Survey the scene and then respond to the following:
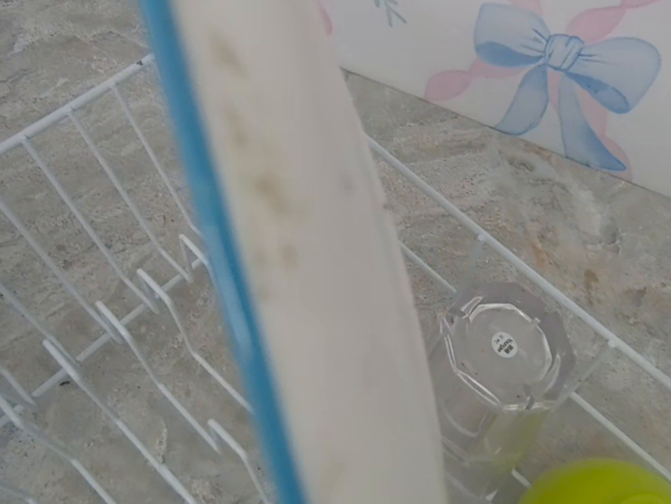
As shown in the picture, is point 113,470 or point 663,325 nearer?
point 113,470

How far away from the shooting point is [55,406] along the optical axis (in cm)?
36.1

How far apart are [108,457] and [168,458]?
3.2 centimetres

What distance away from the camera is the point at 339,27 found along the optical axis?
1.646 ft

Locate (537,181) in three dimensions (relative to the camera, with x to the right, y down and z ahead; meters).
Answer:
(0.168, -0.054, 0.448)

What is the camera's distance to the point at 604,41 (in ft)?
1.298

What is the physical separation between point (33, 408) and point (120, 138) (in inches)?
7.71

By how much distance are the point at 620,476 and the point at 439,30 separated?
0.343m

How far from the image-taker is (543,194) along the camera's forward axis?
1.447ft

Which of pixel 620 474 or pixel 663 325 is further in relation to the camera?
pixel 663 325

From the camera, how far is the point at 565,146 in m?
0.473

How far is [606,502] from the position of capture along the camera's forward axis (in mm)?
249

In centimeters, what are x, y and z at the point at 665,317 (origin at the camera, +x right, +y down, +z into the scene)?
(24.8, 4.6, 38.5)

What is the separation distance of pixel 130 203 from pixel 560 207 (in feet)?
1.042

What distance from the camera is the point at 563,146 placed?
47.5 centimetres

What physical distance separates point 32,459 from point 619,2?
0.455 m

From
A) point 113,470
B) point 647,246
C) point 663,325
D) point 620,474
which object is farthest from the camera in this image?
point 647,246

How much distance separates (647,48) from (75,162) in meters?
0.422

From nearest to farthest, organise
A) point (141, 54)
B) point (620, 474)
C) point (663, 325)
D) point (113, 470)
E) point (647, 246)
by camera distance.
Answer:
point (620, 474), point (113, 470), point (663, 325), point (647, 246), point (141, 54)

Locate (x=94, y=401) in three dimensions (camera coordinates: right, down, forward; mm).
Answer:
(-136, 82, 357)

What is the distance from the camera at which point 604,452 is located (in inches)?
13.25

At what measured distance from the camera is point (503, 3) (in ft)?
1.364

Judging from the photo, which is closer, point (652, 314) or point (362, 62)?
point (652, 314)
